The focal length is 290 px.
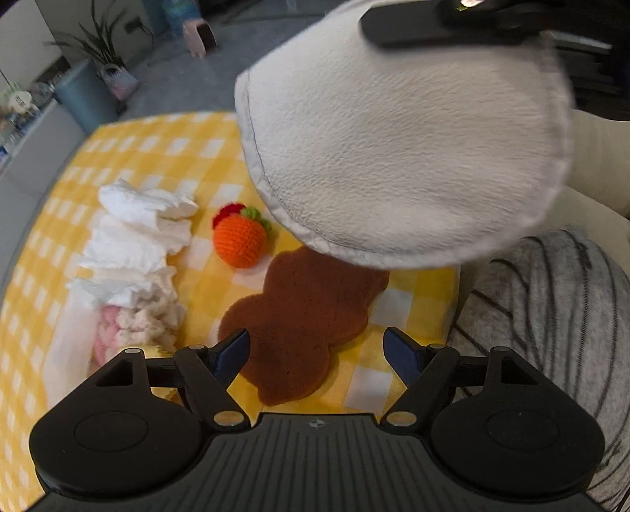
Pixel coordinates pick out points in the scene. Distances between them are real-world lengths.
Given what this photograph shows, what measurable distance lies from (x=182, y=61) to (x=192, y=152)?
159.7 centimetres

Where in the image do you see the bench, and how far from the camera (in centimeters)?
[165, 153], 27.8 centimeters

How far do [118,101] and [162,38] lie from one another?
3.137 ft

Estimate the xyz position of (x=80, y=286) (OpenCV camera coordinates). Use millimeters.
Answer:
(-158, 16, 150)

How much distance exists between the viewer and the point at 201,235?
0.223m

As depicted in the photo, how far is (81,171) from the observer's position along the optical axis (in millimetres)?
302

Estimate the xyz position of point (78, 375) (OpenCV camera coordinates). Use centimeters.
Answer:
(-16.4, 7.8, 14.2)

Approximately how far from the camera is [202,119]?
29.5 cm

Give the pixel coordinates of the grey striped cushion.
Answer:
(551, 315)

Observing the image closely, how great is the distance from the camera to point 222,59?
1187 millimetres

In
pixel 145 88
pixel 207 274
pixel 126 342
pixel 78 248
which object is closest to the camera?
pixel 126 342

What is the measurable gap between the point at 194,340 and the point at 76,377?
0.097m

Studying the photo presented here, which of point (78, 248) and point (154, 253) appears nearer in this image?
point (154, 253)

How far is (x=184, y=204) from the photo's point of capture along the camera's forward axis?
8.57 inches

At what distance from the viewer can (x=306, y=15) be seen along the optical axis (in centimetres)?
138.7

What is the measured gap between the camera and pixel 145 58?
1.469 m

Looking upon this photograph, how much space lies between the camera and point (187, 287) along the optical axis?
205 mm

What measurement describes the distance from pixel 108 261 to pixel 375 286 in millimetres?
198

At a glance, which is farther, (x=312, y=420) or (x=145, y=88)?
(x=145, y=88)
